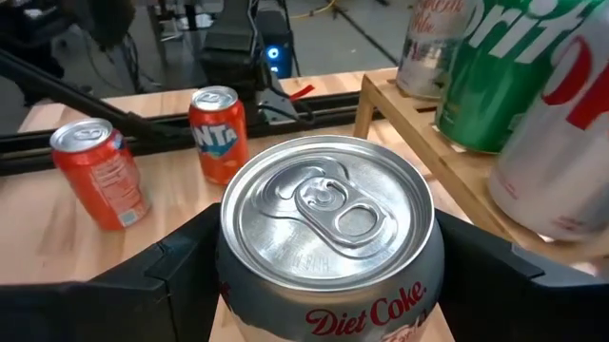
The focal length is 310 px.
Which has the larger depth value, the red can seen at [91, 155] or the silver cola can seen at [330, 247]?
red can
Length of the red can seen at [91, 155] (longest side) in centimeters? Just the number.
12.3
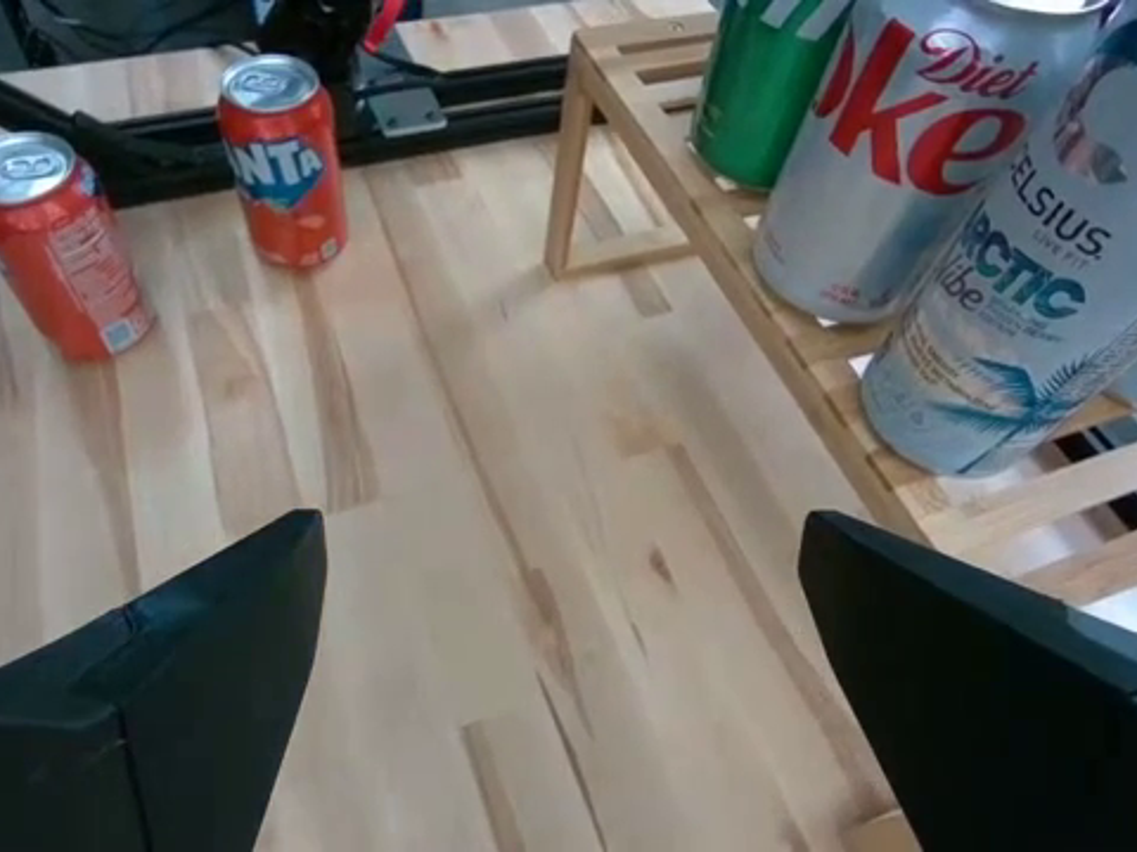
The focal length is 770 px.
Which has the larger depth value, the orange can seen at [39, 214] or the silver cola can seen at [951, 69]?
orange can
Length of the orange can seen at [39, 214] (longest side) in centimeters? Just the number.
12.6
